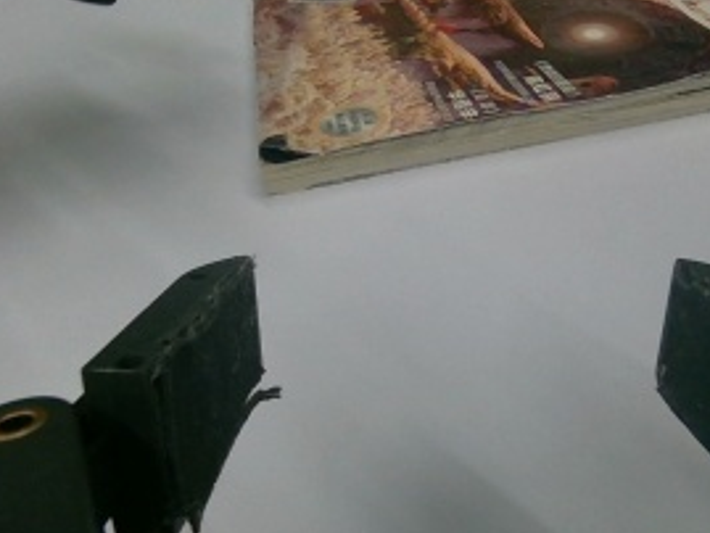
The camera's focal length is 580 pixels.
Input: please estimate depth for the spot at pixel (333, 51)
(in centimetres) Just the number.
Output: 28
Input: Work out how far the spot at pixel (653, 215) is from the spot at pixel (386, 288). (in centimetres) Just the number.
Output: 9
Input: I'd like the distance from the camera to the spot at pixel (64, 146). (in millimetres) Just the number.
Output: 265
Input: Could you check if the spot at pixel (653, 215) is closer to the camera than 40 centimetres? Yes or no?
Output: Yes.
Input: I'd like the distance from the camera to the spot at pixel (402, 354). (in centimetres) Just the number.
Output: 16
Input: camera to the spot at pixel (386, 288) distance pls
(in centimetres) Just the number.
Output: 18
